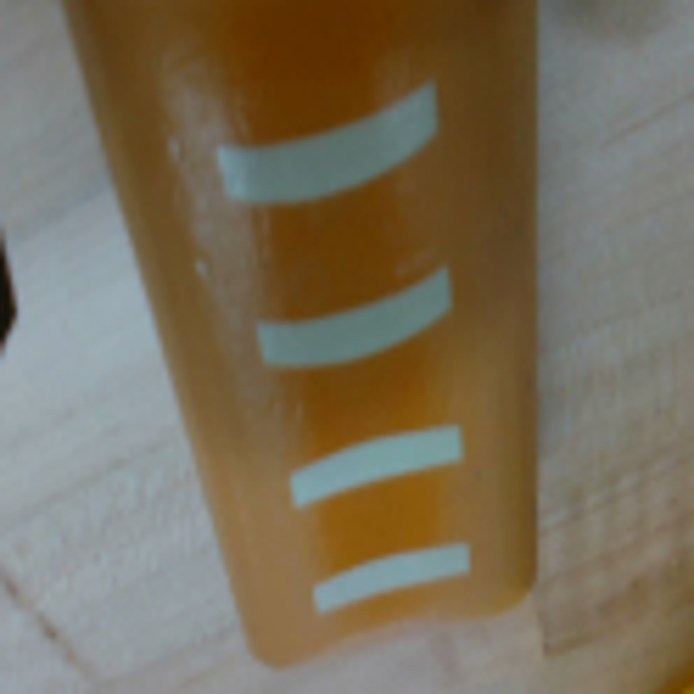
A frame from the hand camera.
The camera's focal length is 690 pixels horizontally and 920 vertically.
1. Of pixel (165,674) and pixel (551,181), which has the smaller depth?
pixel (551,181)
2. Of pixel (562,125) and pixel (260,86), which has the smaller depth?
pixel (260,86)
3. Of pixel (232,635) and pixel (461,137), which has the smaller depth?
pixel (461,137)
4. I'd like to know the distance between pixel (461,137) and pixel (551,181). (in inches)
1.0
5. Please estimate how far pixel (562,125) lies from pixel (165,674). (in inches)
3.9
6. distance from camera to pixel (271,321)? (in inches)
3.1
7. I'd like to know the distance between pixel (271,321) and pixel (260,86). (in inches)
0.8
